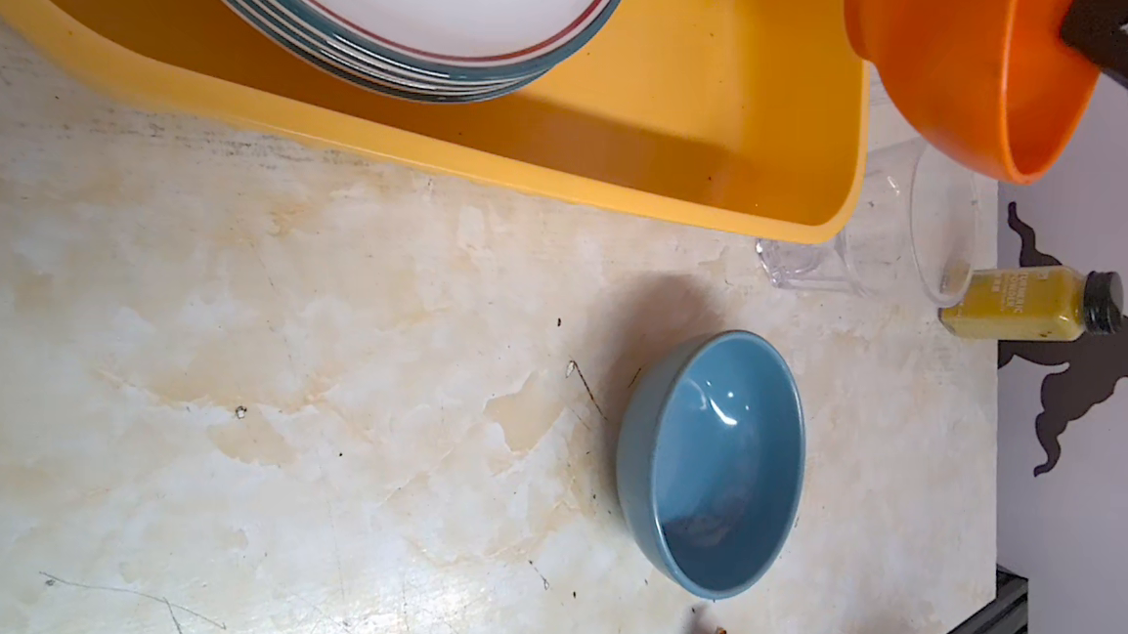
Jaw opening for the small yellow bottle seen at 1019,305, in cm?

5.3 centimetres

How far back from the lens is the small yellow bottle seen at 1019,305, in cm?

49.8 centimetres

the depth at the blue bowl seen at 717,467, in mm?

352 millimetres

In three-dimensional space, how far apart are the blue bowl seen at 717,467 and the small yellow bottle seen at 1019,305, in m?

0.321 metres

